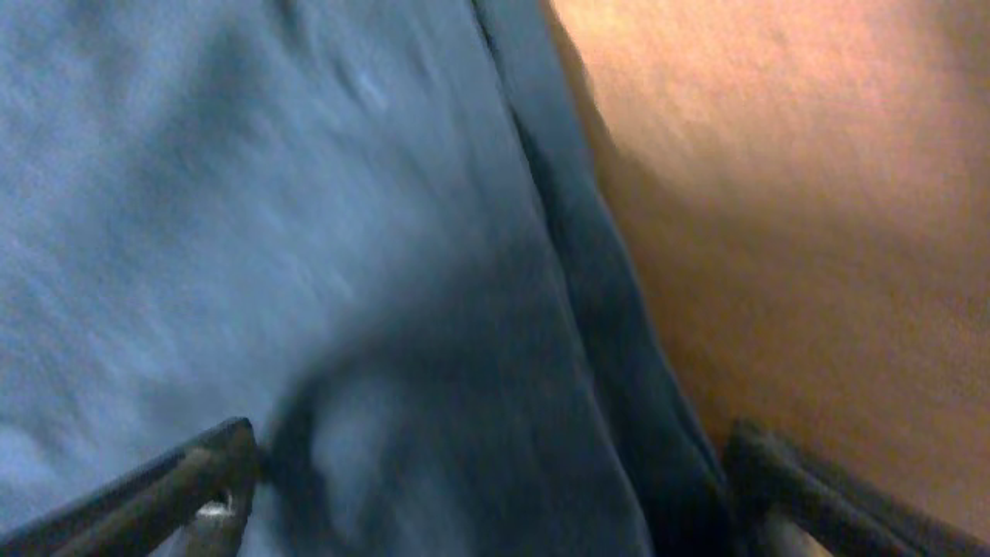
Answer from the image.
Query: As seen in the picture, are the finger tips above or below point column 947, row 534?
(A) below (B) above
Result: B
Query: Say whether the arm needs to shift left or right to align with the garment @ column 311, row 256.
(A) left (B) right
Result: A
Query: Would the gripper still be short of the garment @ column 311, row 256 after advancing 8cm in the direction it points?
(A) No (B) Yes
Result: A
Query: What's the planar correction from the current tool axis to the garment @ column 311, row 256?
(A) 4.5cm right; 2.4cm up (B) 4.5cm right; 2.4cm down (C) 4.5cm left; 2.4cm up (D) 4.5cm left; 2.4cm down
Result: C
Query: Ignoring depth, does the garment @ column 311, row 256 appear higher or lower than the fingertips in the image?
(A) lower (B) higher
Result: B
